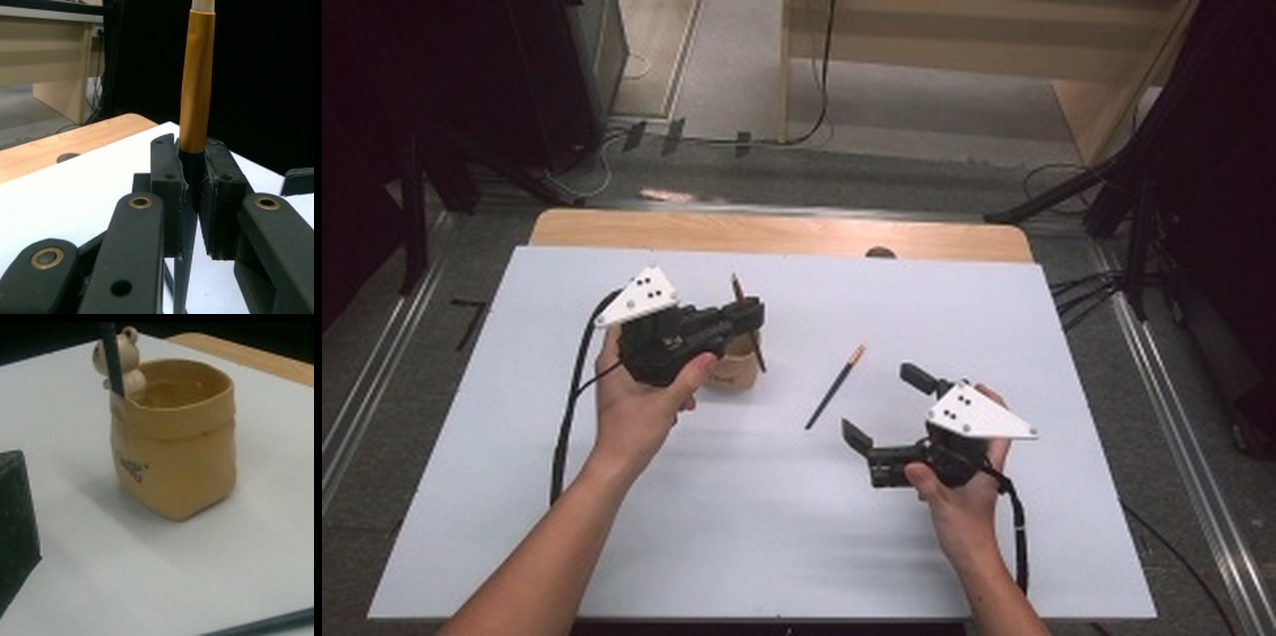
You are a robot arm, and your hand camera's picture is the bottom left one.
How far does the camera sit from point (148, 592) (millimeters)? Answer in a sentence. From the viewpoint of this photo, point (148, 592) is 240 millimeters away.
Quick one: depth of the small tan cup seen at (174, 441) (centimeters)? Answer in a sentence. Along the camera's viewing axis, the small tan cup seen at (174, 441) is 25.4 centimeters out.
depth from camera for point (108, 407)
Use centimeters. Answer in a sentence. The z-distance from the camera to point (108, 407) is 43.8 centimeters.
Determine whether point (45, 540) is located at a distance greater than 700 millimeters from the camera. No
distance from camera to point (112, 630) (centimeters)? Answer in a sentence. Measured from the camera, point (112, 630) is 22.3 centimeters away.
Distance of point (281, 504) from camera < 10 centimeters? No
